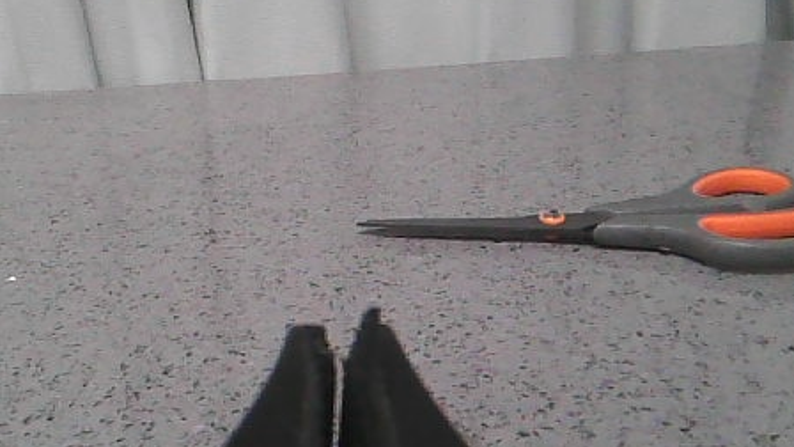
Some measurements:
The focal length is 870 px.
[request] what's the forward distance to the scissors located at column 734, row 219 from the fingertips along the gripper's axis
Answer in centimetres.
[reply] 21 cm forward.
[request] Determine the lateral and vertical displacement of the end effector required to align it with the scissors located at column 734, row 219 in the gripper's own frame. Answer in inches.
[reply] Move the gripper 6 in to the right and 3 in down.
